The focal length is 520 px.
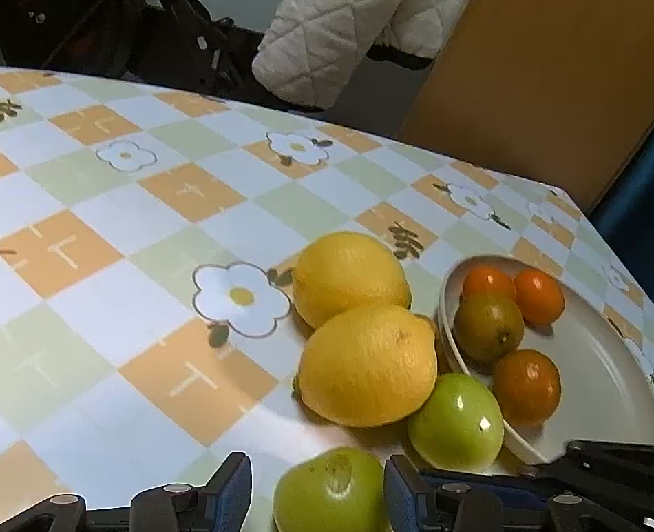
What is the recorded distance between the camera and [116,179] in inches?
12.45

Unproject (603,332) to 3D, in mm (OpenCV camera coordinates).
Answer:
(223, 46, 371)

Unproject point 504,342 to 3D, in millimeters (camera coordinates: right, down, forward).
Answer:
(103, 42, 283)

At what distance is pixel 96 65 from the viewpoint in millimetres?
1084

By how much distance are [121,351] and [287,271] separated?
0.118 metres

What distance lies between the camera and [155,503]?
91 mm

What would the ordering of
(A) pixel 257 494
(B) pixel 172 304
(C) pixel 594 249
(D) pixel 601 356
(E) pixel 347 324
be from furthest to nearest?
(C) pixel 594 249
(D) pixel 601 356
(B) pixel 172 304
(E) pixel 347 324
(A) pixel 257 494

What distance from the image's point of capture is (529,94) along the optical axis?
652 millimetres

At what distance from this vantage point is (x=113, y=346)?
0.728ft

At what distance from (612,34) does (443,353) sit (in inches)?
22.25

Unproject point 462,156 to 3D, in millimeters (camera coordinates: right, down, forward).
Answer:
(197, -164, 731)

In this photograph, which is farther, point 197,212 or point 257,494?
point 197,212

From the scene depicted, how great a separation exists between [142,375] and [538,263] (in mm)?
375

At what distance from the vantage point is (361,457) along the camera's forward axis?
17.2cm

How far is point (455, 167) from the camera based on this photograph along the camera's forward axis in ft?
1.838

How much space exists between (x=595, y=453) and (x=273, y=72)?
0.780 metres

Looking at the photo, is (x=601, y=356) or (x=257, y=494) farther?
(x=601, y=356)

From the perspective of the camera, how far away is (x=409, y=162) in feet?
1.687

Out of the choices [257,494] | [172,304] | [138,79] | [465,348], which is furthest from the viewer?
[138,79]

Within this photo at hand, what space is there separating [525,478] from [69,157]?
328 mm

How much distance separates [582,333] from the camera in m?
0.375

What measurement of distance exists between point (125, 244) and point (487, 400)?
20.9cm

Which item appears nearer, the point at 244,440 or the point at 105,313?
the point at 244,440
